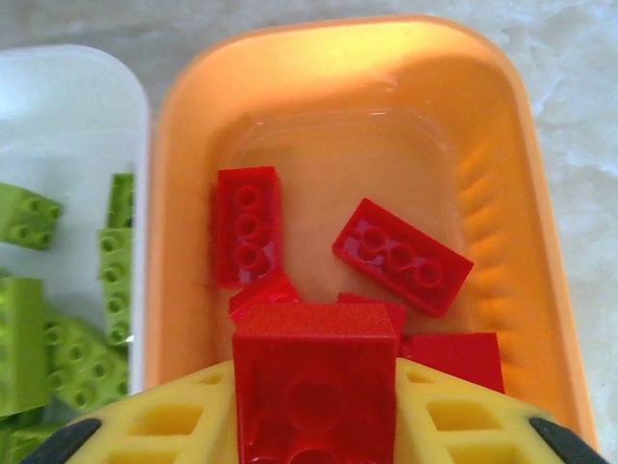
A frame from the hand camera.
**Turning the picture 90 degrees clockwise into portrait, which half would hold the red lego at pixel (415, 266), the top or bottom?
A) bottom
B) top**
A)

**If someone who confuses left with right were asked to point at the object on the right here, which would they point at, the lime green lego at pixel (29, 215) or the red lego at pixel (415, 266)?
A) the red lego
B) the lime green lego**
B)

